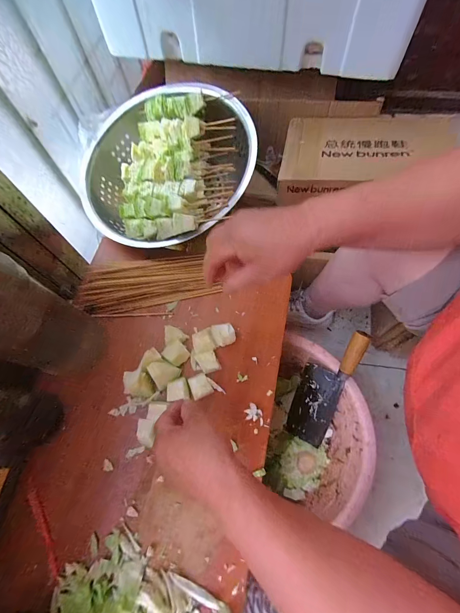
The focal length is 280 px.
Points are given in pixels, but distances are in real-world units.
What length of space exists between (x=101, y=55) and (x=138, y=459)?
0.81 m

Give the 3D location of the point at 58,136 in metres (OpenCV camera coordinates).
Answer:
(-0.333, -0.331, 0.539)

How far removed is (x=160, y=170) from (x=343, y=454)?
0.66 m

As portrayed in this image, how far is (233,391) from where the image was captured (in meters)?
0.45

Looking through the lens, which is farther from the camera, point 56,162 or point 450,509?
point 56,162

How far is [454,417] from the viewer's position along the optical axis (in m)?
0.24

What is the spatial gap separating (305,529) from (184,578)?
260 millimetres

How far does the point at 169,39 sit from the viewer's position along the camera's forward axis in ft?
1.76

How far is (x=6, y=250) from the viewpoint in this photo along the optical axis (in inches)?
16.32

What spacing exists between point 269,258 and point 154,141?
0.45m

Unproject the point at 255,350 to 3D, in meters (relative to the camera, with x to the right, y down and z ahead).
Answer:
(0.043, 0.075, 0.478)

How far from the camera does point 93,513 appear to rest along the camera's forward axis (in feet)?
1.28

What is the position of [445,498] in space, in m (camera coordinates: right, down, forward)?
(0.187, 0.167, 0.241)

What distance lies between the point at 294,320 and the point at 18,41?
760mm

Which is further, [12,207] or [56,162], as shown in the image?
[56,162]

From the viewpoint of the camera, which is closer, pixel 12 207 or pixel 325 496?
pixel 12 207

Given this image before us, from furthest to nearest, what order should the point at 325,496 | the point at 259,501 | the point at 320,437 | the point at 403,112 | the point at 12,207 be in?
1. the point at 403,112
2. the point at 320,437
3. the point at 325,496
4. the point at 12,207
5. the point at 259,501

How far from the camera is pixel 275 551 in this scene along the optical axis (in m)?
0.21

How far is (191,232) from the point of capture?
48.0 centimetres

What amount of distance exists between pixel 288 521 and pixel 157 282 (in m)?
0.41

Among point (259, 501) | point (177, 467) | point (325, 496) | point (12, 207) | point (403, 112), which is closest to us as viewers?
point (259, 501)

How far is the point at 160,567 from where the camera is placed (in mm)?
367

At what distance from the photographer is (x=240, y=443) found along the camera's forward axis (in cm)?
42.5
